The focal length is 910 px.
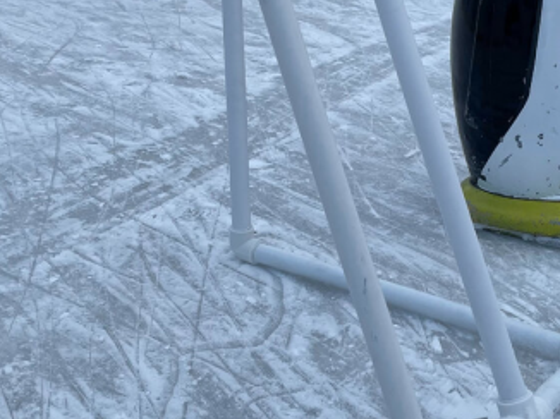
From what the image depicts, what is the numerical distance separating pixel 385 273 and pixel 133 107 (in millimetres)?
1638

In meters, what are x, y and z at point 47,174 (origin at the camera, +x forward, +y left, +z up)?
(3.06, 0.77, 0.12)

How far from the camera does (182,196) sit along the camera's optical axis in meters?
2.88

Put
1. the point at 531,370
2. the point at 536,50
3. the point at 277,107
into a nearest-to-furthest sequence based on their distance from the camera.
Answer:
the point at 531,370 → the point at 536,50 → the point at 277,107

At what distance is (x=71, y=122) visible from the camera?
351cm

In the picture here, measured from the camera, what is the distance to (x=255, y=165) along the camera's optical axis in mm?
3109

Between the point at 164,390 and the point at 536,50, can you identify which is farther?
the point at 536,50

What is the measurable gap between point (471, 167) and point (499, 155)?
0.51 feet

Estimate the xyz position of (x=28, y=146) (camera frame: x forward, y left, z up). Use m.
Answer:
(3.29, 0.90, 0.23)

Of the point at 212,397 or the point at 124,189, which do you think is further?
the point at 124,189

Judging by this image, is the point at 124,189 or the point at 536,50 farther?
the point at 124,189

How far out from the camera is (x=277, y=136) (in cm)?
335

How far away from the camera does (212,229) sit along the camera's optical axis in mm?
2656

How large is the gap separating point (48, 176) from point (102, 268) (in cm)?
72

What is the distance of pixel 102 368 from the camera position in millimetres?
2018

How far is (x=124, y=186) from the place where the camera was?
2960mm

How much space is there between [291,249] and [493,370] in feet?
3.09

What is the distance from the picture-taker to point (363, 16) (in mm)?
4973

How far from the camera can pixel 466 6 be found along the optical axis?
2.47m

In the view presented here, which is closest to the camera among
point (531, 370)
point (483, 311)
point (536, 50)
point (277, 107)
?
point (483, 311)

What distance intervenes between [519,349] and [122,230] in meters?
1.19

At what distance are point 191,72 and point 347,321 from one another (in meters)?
2.18

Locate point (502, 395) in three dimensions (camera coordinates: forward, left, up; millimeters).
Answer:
(1698, -411, -342)
